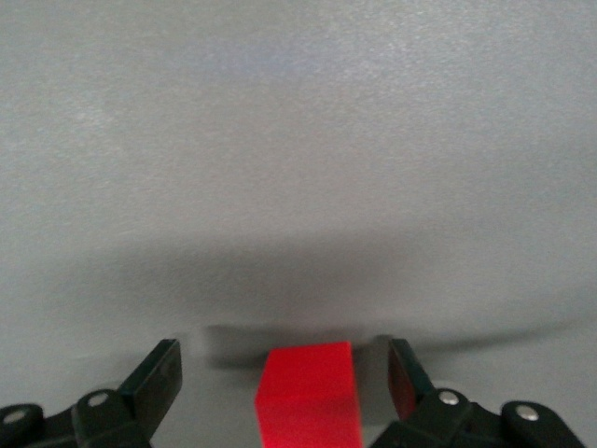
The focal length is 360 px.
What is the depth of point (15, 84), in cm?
14.3
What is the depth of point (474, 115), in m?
0.133
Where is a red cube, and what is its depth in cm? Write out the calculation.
Position in the image: (308, 397)
Opposite edges: (254, 404), (357, 394)
Apparent span = √((357 − 254)² + (404 − 394)²) = 103 px
Actual span ≈ 3.6 cm
Distance from the camera = focal length × actual span / apparent span = 360 × 3.6 / 103 = 12.6 cm
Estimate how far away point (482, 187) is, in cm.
13.8
